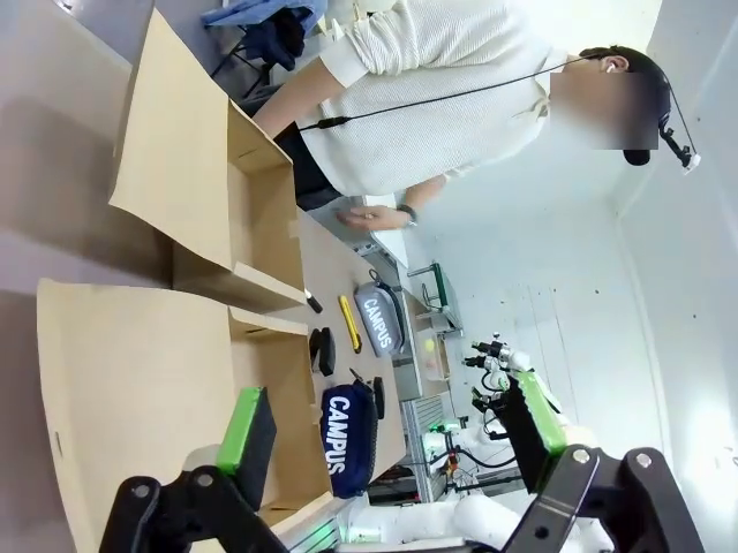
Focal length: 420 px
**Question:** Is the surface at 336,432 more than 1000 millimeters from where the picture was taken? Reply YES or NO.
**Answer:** NO

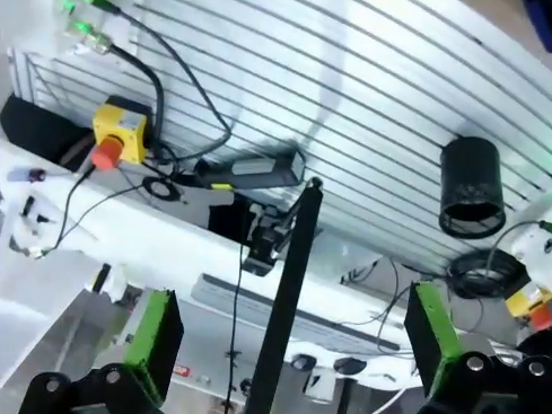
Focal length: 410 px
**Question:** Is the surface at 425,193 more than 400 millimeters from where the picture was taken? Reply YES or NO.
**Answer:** YES

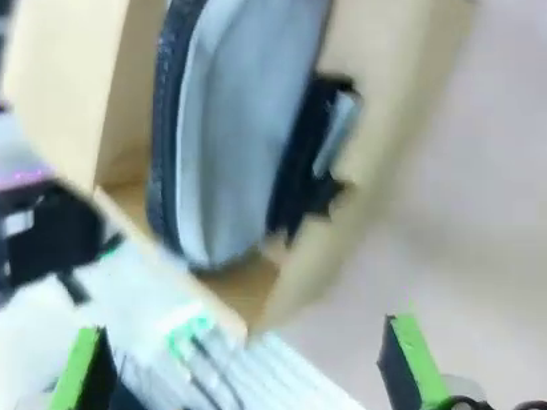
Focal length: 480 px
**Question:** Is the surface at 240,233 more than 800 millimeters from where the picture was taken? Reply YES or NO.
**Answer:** NO

